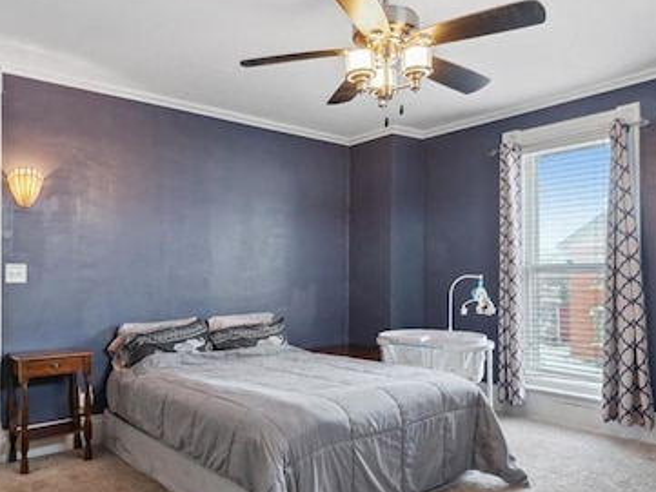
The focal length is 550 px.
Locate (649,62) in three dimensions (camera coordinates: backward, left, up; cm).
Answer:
(-390, -209, 119)

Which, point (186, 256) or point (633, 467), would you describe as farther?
point (186, 256)

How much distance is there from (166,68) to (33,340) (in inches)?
80.4

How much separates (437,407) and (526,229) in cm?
242

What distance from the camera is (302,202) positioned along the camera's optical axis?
5275 millimetres

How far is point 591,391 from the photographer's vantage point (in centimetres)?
429

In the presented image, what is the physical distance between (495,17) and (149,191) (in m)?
2.84

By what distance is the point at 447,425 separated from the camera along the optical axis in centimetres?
296

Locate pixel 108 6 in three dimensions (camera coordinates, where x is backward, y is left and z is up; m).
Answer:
(-2.92, 1.15, 1.24)

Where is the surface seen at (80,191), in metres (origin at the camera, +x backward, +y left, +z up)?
(-3.87, 1.76, 0.38)

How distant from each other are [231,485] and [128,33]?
2.54 meters

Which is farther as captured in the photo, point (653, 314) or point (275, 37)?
point (653, 314)

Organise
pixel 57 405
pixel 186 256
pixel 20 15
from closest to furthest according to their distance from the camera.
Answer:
pixel 20 15 → pixel 57 405 → pixel 186 256

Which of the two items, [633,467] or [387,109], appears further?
[387,109]

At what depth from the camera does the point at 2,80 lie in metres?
3.60

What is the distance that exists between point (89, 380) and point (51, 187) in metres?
1.35

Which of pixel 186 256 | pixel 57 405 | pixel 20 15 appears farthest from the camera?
pixel 186 256

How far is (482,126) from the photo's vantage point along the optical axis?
16.7ft

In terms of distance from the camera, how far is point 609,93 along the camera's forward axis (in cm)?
431

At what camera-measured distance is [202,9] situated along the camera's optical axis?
9.80ft

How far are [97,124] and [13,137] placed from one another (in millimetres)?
579

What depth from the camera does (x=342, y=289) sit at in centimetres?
552

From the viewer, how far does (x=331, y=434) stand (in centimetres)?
240
